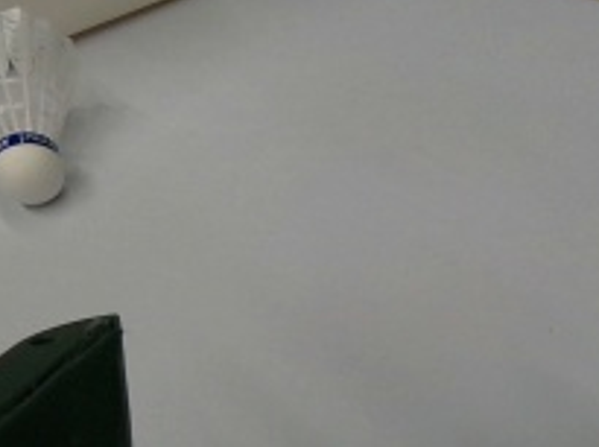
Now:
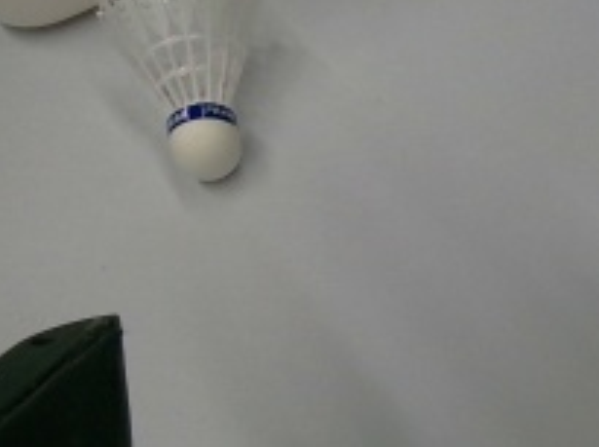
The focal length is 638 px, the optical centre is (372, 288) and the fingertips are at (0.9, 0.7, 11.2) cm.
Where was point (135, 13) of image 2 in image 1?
out of view
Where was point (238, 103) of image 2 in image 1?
[61, 142]
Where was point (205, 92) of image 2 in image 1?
[25, 124]
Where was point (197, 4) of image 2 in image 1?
[12, 54]
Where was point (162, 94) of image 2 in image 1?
out of view
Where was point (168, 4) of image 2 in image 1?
out of view
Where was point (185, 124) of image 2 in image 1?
[5, 150]
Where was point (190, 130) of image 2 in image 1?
[10, 156]
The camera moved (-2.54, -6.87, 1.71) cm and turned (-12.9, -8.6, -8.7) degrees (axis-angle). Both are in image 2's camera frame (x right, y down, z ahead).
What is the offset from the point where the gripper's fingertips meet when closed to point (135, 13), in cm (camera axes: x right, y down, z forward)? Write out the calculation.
Match in image 1: out of view, so can't triangulate
Estimated depth ≈ 23.1 cm
Right of the camera ≈ -8.7 cm
Down from the camera ≈ -10.1 cm
Offset = (right, down, depth) - fingertips = (-8.7, -10.1, 23.1) - (0.9, 0.7, 11.2) = (-9.6, -10.8, 11.9) cm
Would the fingertips close on that exact spot? no
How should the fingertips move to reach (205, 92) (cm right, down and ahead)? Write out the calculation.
Match in image 1: (25, 124)
Lens distortion: small
Corrected for the turn = (25, 124) rotated by (12.9, 8.6, 8.7) degrees = (154, -71)
Shift in y = -71 - 92 = -163 px
Pixels from centre = -71 - 288 = -359 px
Depth = (focal length × move down - pixels from centre × move ahead) / shift = (638 × (-6.87) - (-359) × 1.71) / (-163) = (-4383.06 - (-613.89)) / (-163) = -3769.17 / (-163) = 23.1 cm
Right of the camera = (x - centre x) × depth / focal length = (205 - 372) × 23.1 / 638 = -6.0 cm
Down from the camera = (y - centre y) × depth / focal length = (92 - 288) × 23.1 / 638 = -7.1 cm
Offset = (right, down, depth) - fingertips = (-6.0, -7.1, 23.1) - (0.9, 0.7, 11.2) = (-6.9, -7.8, 11.9) cm
Would the fingertips close on that exact spot? no
